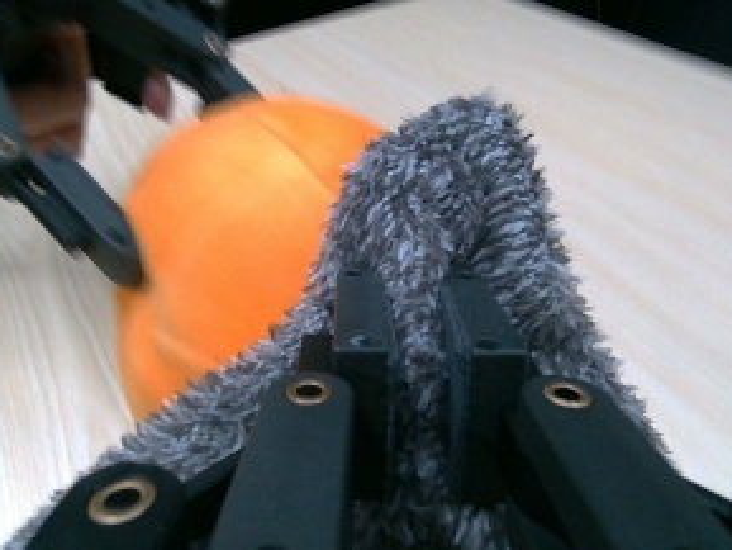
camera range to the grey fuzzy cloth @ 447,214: 9.8 cm
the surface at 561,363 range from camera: 9.4 cm
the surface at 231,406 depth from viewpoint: 8.6 cm
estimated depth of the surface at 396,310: 9.0 cm
